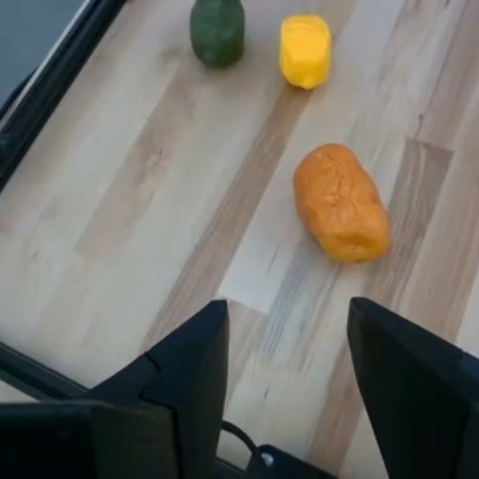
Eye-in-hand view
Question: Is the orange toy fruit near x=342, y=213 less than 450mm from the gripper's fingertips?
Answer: Yes

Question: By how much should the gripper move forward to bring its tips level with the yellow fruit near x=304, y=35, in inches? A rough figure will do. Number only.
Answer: 12

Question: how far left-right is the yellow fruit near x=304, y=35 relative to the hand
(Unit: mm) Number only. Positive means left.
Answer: -36

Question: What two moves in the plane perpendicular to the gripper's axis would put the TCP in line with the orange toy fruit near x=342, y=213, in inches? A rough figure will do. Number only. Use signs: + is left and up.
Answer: [-2, -1]

